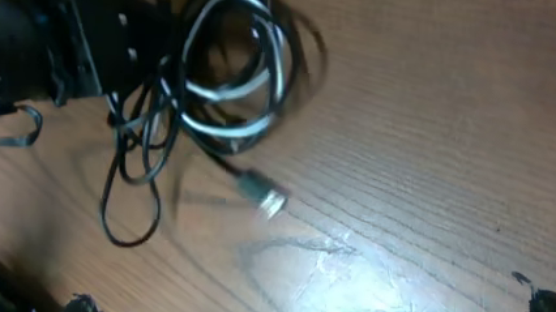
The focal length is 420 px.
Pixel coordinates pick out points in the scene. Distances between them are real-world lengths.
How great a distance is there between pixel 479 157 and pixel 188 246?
0.23 m

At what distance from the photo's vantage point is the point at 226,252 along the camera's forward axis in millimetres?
330

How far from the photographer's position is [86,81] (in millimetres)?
253

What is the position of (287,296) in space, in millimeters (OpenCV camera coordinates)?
(8, 103, 303)

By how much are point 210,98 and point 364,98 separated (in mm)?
119

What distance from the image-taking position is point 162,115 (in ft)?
1.12

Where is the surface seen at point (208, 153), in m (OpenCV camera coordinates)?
(-0.054, -0.002, 0.338)

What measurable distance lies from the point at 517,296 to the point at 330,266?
0.12 meters

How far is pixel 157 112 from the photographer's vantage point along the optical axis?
13.33 inches

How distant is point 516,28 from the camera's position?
23.2cm

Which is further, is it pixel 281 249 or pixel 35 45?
pixel 281 249

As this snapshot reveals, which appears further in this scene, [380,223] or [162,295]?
[162,295]

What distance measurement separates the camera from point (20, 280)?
467 millimetres

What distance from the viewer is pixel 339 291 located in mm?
283

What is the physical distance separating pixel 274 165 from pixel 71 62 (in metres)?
0.14

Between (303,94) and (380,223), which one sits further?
(303,94)

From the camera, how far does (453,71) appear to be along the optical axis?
248mm
